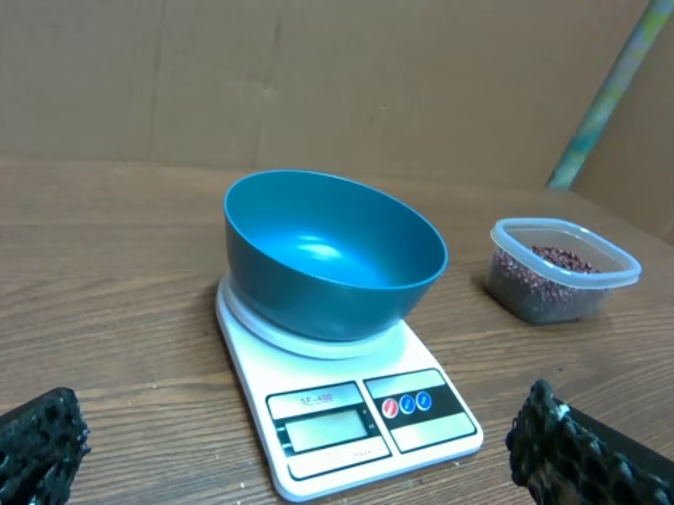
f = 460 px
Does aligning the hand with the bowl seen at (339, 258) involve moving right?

Yes.

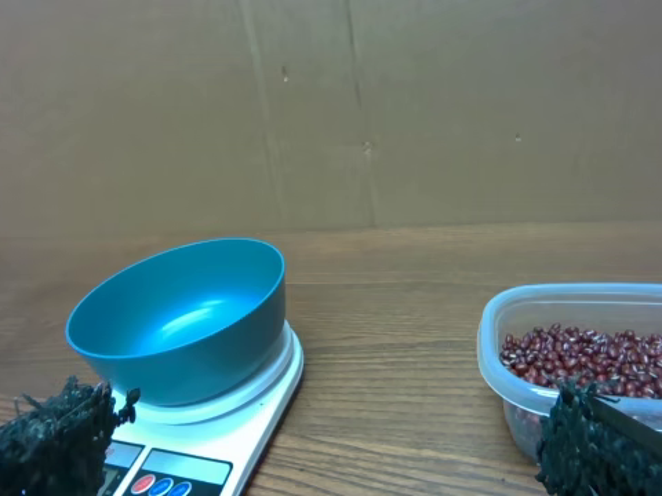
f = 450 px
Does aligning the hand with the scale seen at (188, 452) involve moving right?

No.

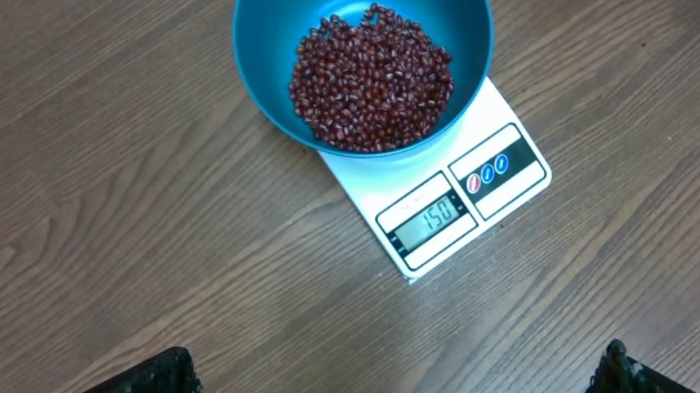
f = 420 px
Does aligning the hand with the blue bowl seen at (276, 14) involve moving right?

No.

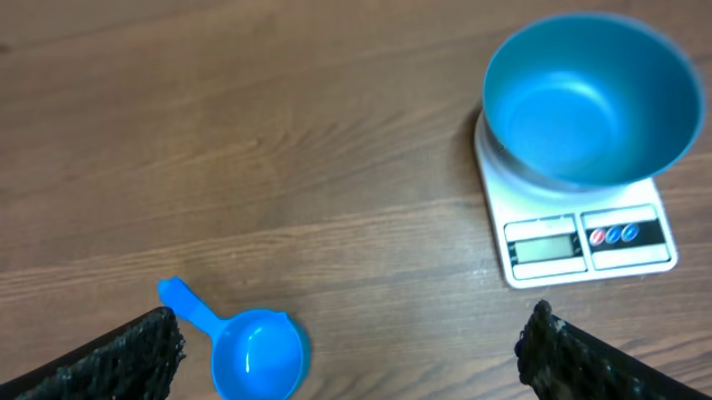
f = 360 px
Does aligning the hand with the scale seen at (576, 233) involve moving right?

Yes.

